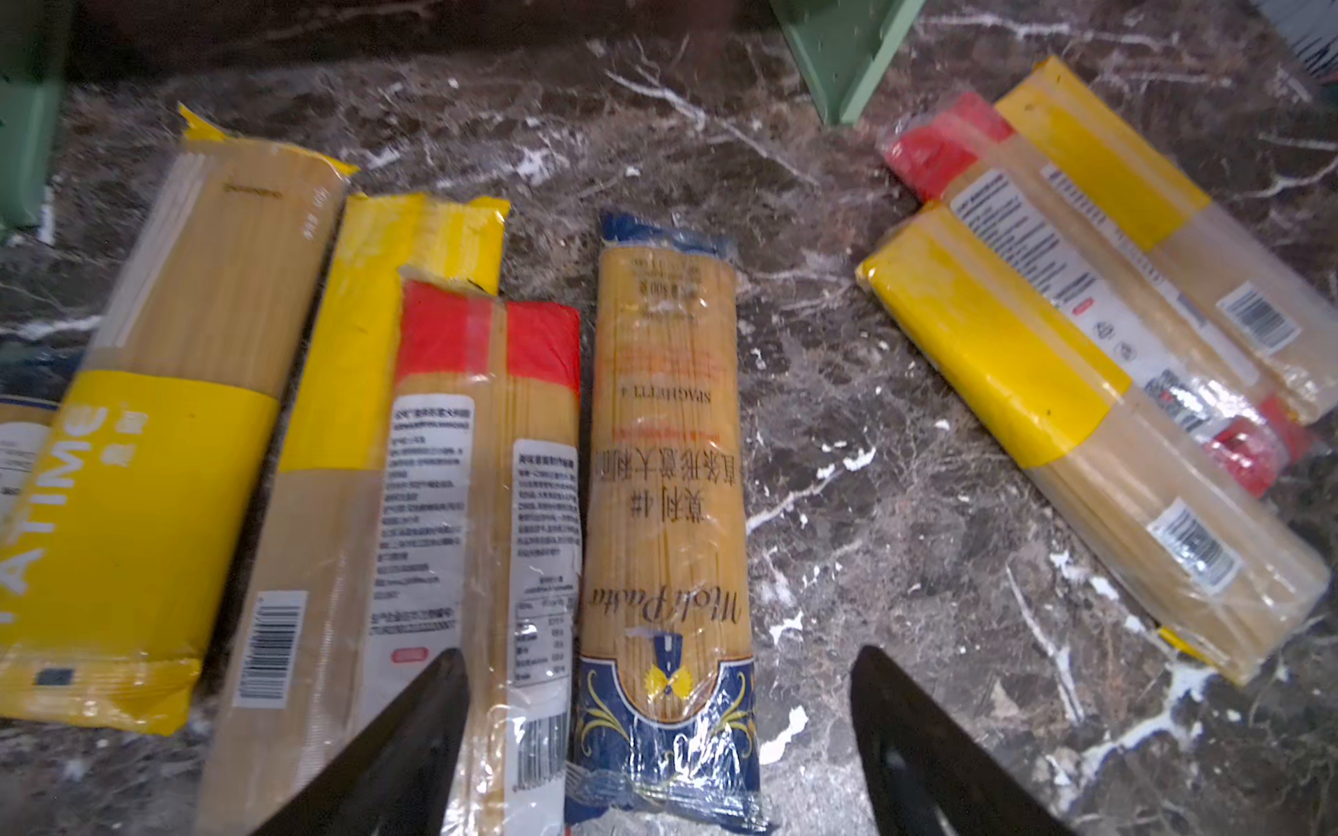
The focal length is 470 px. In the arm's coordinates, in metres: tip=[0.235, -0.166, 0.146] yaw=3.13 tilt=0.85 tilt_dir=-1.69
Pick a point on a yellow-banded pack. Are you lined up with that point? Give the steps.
Yellow-banded pack: at (145, 448)
Spot straight below the gripper: (619, 638)
Offset right in the picture: about -0.201 m
Offset up in the picture: about 0.071 m
Picture right, in the arm's axes = (cos(yaw), sin(yaw)) = (cos(3.13), sin(3.13)) = (-1.000, 0.012)
Picture up, in the arm's axes = (-sin(yaw), cos(yaw)) = (-0.012, -1.000)
Move = offset right * picture right + offset up * picture up = -0.201 * (-1.000, 0.012) + 0.071 * (-0.012, -1.000) = (0.200, -0.073) m
Target = tip + move = (0.235, -0.166) + (0.200, -0.073) = (0.435, -0.239) m
Distance to move = sqrt(0.200^2 + (-0.073)^2) = 0.213 m
Lined up (within 0.02 m)? 0.213 >= 0.02, so no
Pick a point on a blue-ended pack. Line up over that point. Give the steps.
Blue-ended pack: at (666, 471)
Spot straight below the gripper: (619, 638)
Offset right in the picture: about 0.019 m
Offset up in the picture: about 0.066 m
Picture right, in the arm's axes = (cos(yaw), sin(yaw)) = (cos(3.13), sin(3.13)) = (-1.000, 0.012)
Picture up, in the arm's axes = (-sin(yaw), cos(yaw)) = (-0.012, -1.000)
Move = offset right * picture right + offset up * picture up = 0.019 * (-1.000, 0.012) + 0.066 * (-0.012, -1.000) = (-0.020, -0.066) m
Target = tip + move = (0.235, -0.166) + (-0.020, -0.066) = (0.215, -0.232) m
Distance to move = sqrt((-0.020)^2 + (-0.066)^2) = 0.069 m
Lined up to begin with (within 0.02 m)? 0.069 >= 0.02, so no
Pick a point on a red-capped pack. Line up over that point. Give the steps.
Red-capped pack: at (478, 448)
Spot straight below the gripper: (619, 638)
Offset right in the picture: about -0.064 m
Offset up in the picture: about 0.072 m
Picture right, in the arm's axes = (cos(yaw), sin(yaw)) = (cos(3.13), sin(3.13)) = (-1.000, 0.012)
Picture up, in the arm's axes = (-sin(yaw), cos(yaw)) = (-0.012, -1.000)
Move = offset right * picture right + offset up * picture up = -0.064 * (-1.000, 0.012) + 0.072 * (-0.012, -1.000) = (0.063, -0.073) m
Target = tip + move = (0.235, -0.166) + (0.063, -0.073) = (0.298, -0.239) m
Distance to move = sqrt(0.063^2 + (-0.073)^2) = 0.096 m
Lined up to begin with (within 0.02 m)? 0.096 >= 0.02, so no
